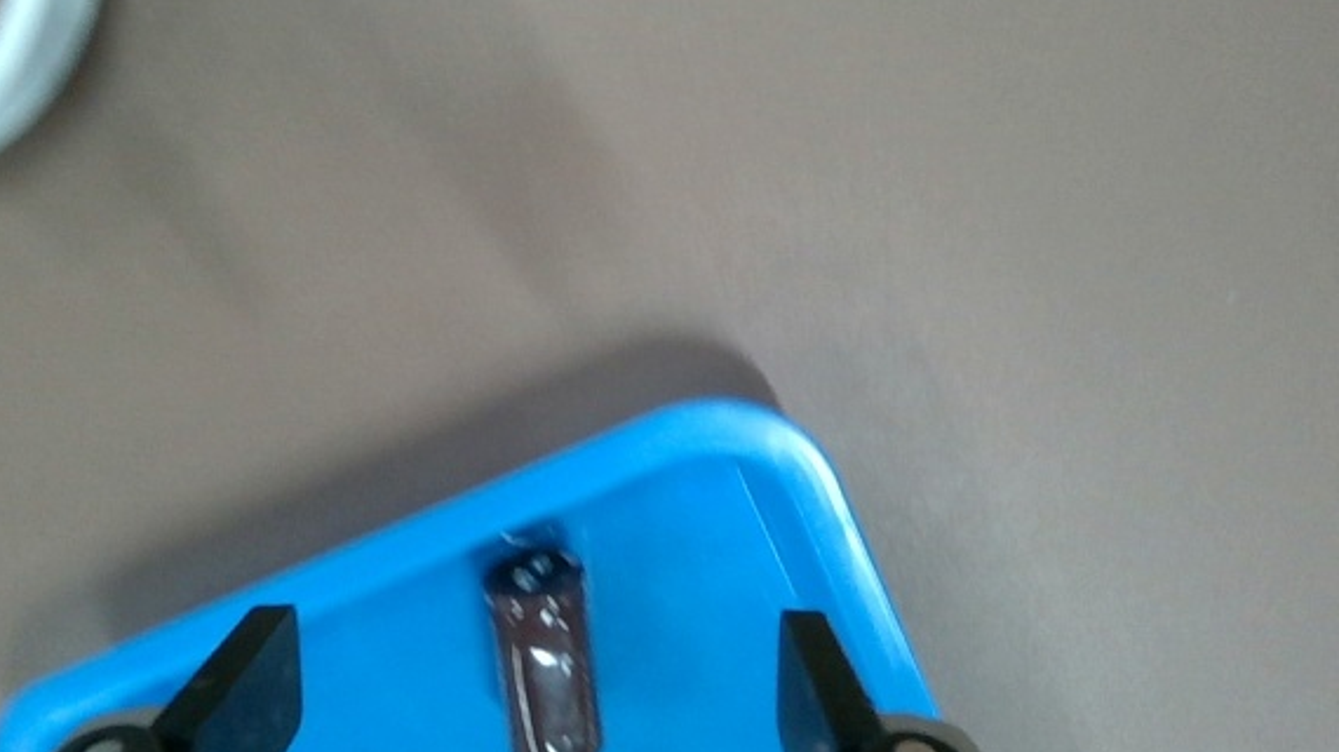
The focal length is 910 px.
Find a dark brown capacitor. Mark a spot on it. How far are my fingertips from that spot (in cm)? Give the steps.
Where the fingertips would meet: pixel (537, 666), depth ≈ 16.4 cm
Dark brown capacitor: pixel (536, 593), depth ≈ 25.4 cm
Forward = object depth - fingertip depth = 25.4 - 16.4 = 9.0 cm
Right of the fingertips ≈ -0.6 cm
Down from the fingertips ≈ 1.3 cm
Straight-line distance = √(forward² + right² + down²) = √(9.0² + (-0.6)² + 1.3²) = 9.1 cm
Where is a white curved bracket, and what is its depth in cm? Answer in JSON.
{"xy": [41, 19], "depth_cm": 22.0}
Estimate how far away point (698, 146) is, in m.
0.250
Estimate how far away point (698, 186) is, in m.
0.253
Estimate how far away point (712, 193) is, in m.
0.253
